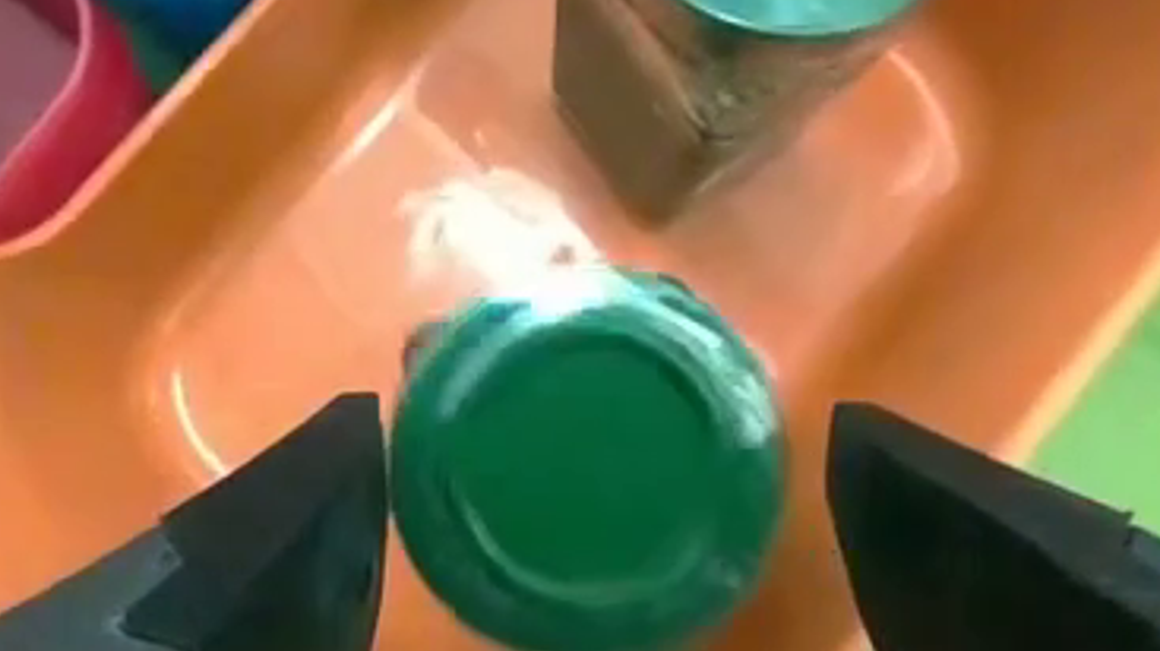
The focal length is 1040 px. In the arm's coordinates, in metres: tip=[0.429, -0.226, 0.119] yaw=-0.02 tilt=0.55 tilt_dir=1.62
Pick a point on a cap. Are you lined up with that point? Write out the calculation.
Cap: pixel (586, 418)
Where the gripper would land: (617, 442)
Offset right in the image ≈ -0.004 m
Offset up in the image ≈ 0.002 m
Image right, in the arm's axes = (cos(yaw), sin(yaw)) = (cos(-0.02), sin(-0.02)) = (1.000, -0.020)
Image up, in the arm's axes = (-sin(yaw), cos(yaw)) = (0.020, 1.000)
Move = offset right × image right + offset up × image up = -0.004 × (1.000, -0.020) + 0.002 × (0.020, 1.000) = (-0.004, 0.002) m
New position = tip + move = (0.429, -0.226) + (-0.004, 0.002) = (0.425, -0.224) m
Length of the move = √((-0.004)² + 0.002²) = 0.004 m
Lined up (within 0.02 m)? 0.004 < 0.02, so yes
